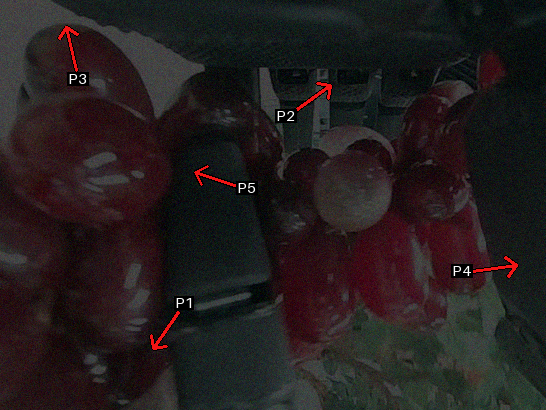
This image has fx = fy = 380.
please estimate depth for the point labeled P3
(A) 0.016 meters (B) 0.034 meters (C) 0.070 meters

(C) 0.070 meters

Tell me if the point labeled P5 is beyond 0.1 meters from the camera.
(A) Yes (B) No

(B) No

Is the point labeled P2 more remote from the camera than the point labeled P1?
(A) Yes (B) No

(A) Yes

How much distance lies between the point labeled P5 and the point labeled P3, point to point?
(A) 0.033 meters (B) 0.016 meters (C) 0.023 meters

(A) 0.033 meters

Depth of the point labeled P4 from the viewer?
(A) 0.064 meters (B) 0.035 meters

(A) 0.064 meters

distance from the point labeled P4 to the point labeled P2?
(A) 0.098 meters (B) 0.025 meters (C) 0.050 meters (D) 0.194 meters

(A) 0.098 meters

